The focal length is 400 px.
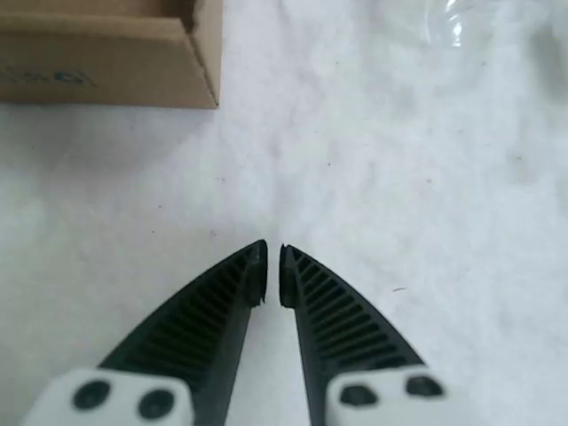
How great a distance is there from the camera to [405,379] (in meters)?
0.079

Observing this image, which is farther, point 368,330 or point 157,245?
point 157,245

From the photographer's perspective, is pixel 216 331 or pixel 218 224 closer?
pixel 216 331

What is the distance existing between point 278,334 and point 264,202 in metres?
0.050

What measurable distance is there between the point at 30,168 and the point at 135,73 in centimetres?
6.5

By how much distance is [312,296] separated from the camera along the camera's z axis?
0.109 meters

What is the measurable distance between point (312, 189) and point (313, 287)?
0.051 m

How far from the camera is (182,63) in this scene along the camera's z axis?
0.107m

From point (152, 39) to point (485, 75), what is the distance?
130 millimetres

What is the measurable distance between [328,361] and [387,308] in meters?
0.071

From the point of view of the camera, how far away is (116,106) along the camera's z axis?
0.483 feet

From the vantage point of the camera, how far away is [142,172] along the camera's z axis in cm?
14.9

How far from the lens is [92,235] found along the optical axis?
14.6 centimetres

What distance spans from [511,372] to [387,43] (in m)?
0.136

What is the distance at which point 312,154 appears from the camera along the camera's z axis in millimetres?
154

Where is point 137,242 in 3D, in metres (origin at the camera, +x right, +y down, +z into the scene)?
(-0.057, 0.011, 0.147)

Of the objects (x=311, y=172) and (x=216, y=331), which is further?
(x=311, y=172)

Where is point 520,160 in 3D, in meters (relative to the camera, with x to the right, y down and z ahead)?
(0.091, -0.021, 0.160)

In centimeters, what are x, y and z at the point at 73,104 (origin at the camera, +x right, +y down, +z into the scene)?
(-8.0, -4.0, 14.7)

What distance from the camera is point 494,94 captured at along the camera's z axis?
6.33 inches

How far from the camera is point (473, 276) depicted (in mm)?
155
